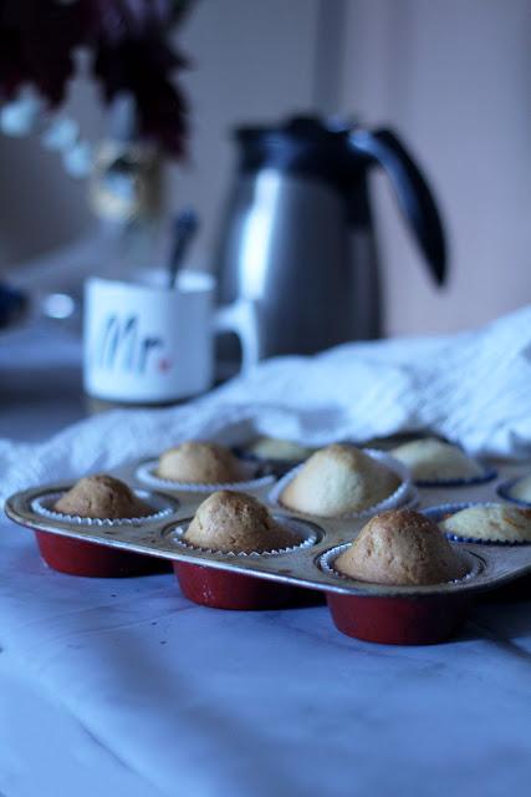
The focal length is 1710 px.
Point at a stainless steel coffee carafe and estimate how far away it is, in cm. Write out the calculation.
Location: (316, 232)
Endpoints: (279, 354), (346, 127)
Size in pixels = √((346 - 279)² + (354 - 127)²) = 237 px
Physical size ≈ 18.3 cm
Distance = focal length × physical size / size in pixels = 1710 × 18.3 / 237 = 132.0 cm
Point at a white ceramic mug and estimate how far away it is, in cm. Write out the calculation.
Location: (158, 336)
Endpoints: (83, 349), (255, 320)
Size in pixels = √((255 - 83)² + (349 - 320)²) = 174 px
Physical size ≈ 11.8 cm
Distance = focal length × physical size / size in pixels = 1710 × 11.8 / 174 = 116.0 cm
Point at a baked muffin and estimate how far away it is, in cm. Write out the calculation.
Location: (401, 552)
Endpoints: (337, 557), (459, 554)
Size in pixels = √((459 - 337)² + (557 - 554)²) = 122 px
Physical size ≈ 5.4 cm
Distance = focal length × physical size / size in pixels = 1710 × 5.4 / 122 = 75.7 cm
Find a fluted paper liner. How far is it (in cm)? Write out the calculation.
Location: (340, 549)
Endpoints: (320, 563), (475, 574)
Size in pixels = √((475 - 320)² + (574 - 563)²) = 155 px
Physical size ≈ 7.1 cm
Distance = focal length × physical size / size in pixels = 1710 × 7.1 / 155 = 78.3 cm
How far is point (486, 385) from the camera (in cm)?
104.3
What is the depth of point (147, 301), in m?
1.148
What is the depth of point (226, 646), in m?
0.743
